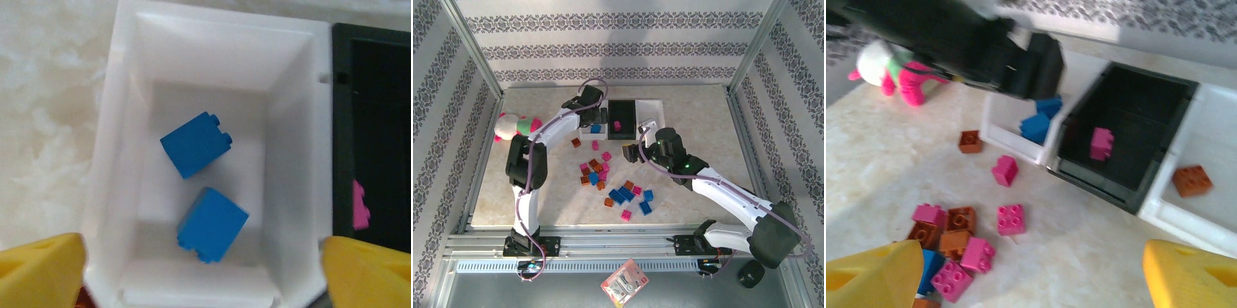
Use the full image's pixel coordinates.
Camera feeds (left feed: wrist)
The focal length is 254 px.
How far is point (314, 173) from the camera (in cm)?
12.9
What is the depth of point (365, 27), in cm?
14.3
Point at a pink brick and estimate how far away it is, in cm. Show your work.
Location: (361, 205)
Edges: (361, 185), (361, 229)
Span in pixels = 229 - 185 = 44 px
Actual span: about 3.1 cm
Distance from the camera = focal length * actual span / span in pixels = 254 * 3.1 / 44 = 17.9 cm
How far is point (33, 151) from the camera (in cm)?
19.7
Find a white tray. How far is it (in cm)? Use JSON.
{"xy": [106, 161], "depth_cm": 12.3}
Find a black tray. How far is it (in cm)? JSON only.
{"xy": [379, 115], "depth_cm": 21.8}
